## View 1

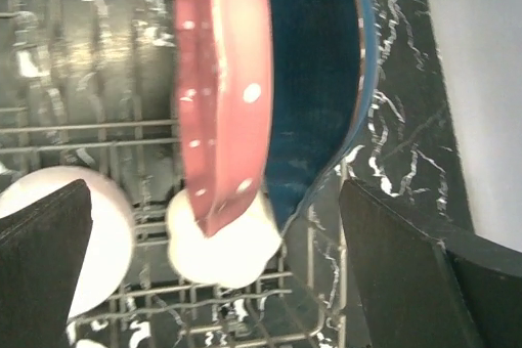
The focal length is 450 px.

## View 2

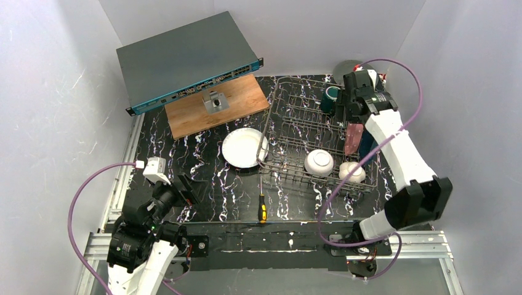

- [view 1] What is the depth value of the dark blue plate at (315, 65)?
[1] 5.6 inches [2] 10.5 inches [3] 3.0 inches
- [2]
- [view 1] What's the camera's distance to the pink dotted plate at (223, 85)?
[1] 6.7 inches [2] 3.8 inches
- [1]
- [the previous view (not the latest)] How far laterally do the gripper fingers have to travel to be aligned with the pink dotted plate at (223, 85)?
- 0.1 inches right
